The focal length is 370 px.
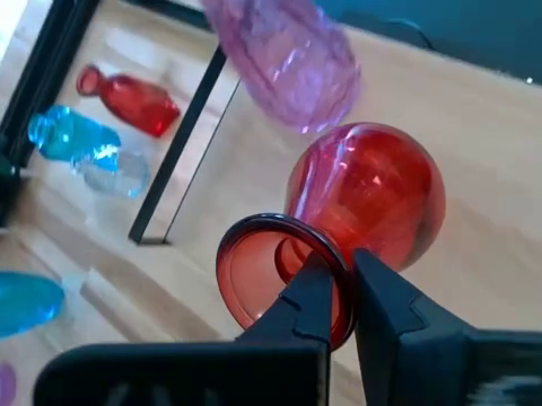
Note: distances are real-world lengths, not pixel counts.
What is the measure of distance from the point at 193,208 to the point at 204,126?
2.45 inches

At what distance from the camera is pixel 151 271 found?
0.49 metres

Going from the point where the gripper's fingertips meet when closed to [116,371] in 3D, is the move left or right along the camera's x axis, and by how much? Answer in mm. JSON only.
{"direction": "left", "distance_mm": 36}

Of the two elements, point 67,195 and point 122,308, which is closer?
point 122,308

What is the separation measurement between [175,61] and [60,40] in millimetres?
242

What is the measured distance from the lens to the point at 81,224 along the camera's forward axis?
1.847ft

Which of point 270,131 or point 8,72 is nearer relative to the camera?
point 270,131

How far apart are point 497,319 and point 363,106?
0.483 ft

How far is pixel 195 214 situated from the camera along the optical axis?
0.28 metres

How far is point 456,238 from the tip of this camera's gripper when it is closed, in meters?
0.12

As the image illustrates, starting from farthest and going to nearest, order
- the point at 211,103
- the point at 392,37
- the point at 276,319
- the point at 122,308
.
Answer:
the point at 392,37, the point at 122,308, the point at 211,103, the point at 276,319

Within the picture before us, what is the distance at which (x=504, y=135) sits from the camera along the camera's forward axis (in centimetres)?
19.2

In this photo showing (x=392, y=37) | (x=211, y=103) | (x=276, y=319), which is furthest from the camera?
(x=392, y=37)

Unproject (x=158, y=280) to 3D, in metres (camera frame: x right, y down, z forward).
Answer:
(-0.143, 0.099, 0.485)

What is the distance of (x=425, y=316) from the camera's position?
0.208ft

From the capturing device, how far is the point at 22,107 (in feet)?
2.10

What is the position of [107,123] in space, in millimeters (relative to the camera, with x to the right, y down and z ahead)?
(-238, -117, 561)

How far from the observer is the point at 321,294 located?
74mm

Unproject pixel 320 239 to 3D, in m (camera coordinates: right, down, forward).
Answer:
(0.013, 0.010, 0.097)

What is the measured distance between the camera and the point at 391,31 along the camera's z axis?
0.76 m

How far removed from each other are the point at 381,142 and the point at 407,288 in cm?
7.7

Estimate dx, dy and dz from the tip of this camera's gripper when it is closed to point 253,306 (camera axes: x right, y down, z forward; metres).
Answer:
(-0.026, 0.014, 0.008)

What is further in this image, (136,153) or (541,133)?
(136,153)

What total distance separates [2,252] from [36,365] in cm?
19.9

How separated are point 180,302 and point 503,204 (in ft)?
1.26

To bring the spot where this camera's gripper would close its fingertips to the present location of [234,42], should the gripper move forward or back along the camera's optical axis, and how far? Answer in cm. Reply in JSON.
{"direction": "forward", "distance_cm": 6.7}

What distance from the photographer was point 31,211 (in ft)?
2.04
